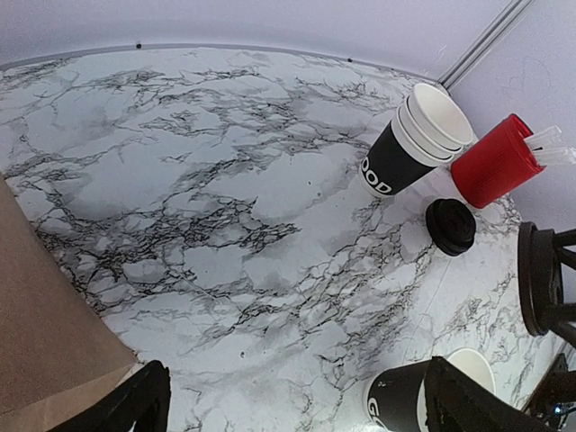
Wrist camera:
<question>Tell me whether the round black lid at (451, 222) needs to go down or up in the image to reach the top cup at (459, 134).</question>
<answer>up</answer>
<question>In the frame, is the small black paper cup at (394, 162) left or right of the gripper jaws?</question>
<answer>right</answer>
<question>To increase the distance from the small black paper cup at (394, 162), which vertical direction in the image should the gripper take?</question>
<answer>down</answer>
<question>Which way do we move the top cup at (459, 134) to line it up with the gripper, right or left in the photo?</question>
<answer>left</answer>
